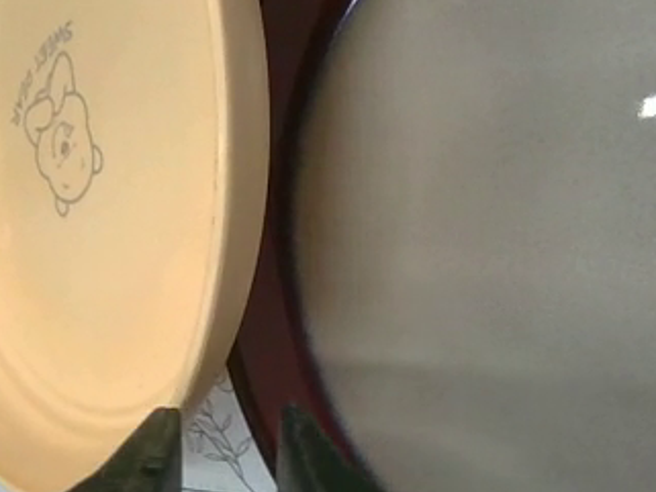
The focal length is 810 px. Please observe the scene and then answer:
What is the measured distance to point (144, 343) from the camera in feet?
0.653

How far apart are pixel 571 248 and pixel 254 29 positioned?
74 mm

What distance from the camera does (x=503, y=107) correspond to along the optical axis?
164 mm

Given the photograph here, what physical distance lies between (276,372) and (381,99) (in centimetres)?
6.6

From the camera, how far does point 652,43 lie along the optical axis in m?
0.149

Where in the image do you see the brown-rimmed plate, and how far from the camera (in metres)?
(563, 233), 0.162 metres

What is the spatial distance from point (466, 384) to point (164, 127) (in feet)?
0.293

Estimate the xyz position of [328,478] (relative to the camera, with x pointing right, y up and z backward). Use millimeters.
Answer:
(0, -31, -104)

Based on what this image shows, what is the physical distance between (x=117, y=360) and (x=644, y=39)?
0.142 metres

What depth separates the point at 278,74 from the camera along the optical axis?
0.577ft

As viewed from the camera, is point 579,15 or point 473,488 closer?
point 579,15

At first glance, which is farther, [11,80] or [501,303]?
[11,80]

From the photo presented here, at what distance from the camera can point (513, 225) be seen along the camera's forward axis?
0.166m

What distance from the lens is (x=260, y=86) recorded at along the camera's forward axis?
0.450 feet

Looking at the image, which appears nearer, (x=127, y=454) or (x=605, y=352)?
(x=127, y=454)

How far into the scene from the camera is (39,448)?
0.715 ft

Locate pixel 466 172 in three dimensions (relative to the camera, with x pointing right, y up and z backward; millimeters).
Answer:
(28, 14, -169)

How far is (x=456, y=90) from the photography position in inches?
6.58
